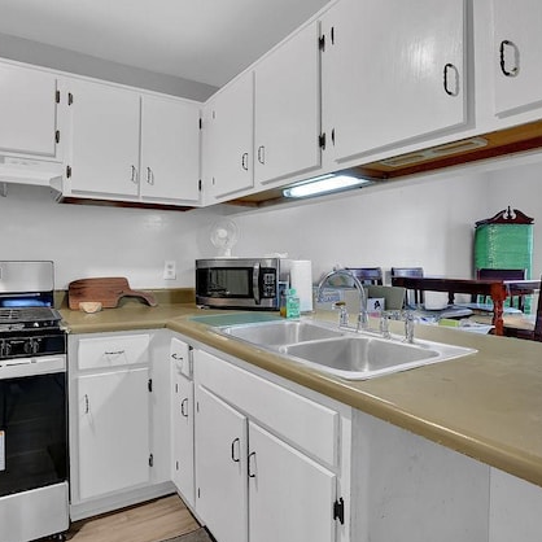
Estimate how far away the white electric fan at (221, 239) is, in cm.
261.7
